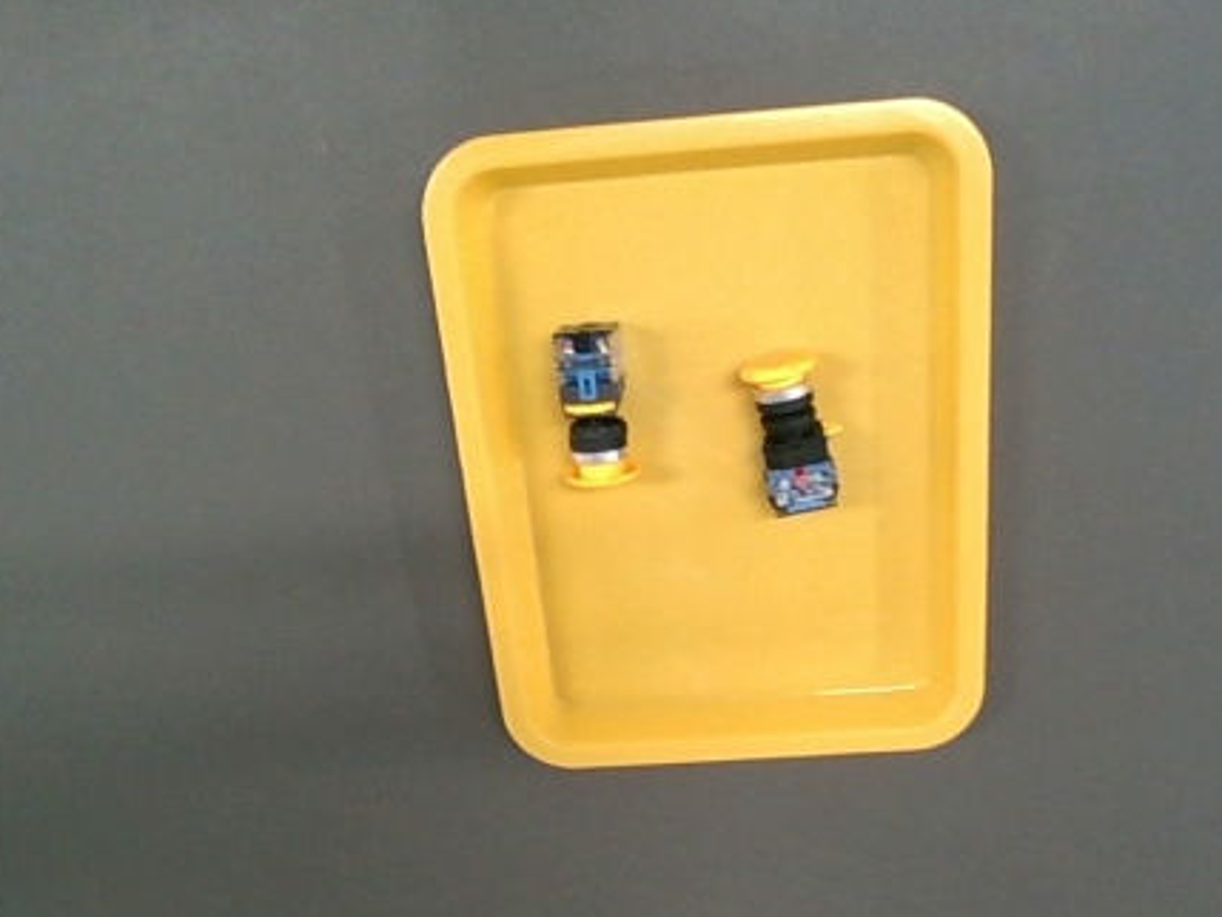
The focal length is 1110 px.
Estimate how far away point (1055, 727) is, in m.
0.64
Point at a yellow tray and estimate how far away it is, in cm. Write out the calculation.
Pixel: (673, 619)
Edges: (701, 118), (750, 754)
Span in the image = √((750 − 701)² + (754 − 118)²) = 638 px
Physical span ≈ 33.1 cm
Depth = focal length × physical span ÷ span in the image = 1110 × 33.1 ÷ 638 = 57.6 cm
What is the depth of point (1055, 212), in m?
0.53
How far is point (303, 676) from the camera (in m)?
0.65
